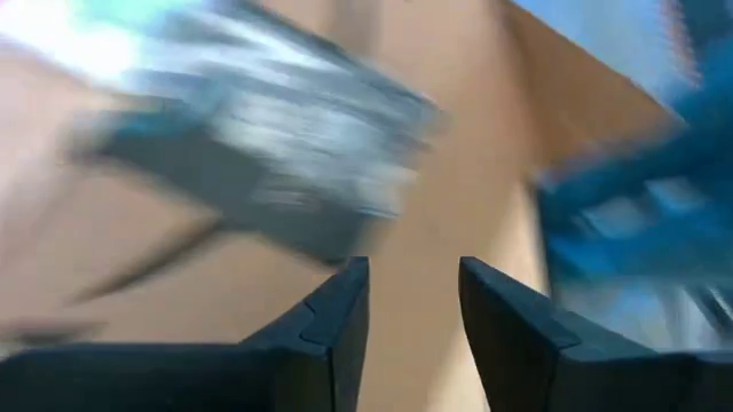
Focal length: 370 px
In camera coordinates, the spot at pixel column 272, row 219 has a depth of 0.400 meters.
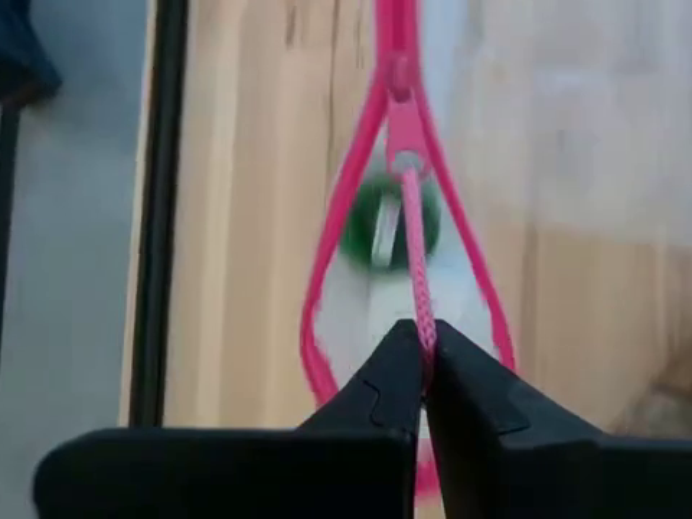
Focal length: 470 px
In camera coordinates, the spot at pixel column 225, row 365 has a depth of 0.415 meters.
